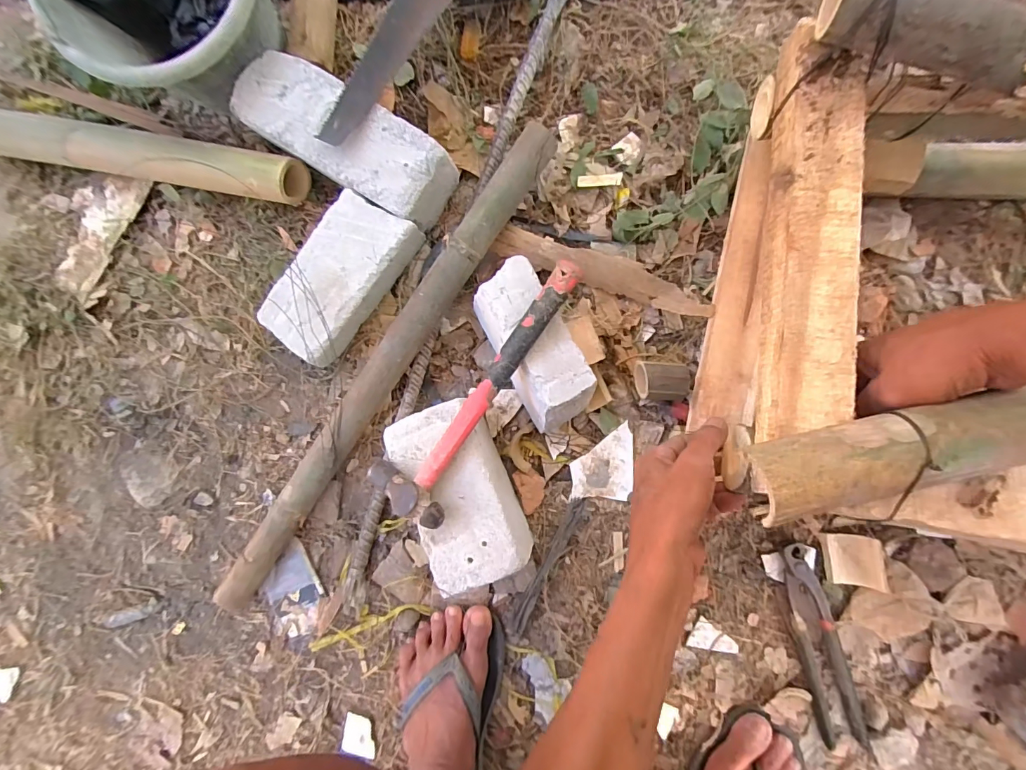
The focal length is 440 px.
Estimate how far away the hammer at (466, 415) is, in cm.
45.8
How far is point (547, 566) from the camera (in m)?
0.53
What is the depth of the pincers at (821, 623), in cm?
49.8
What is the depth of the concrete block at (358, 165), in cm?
55.7
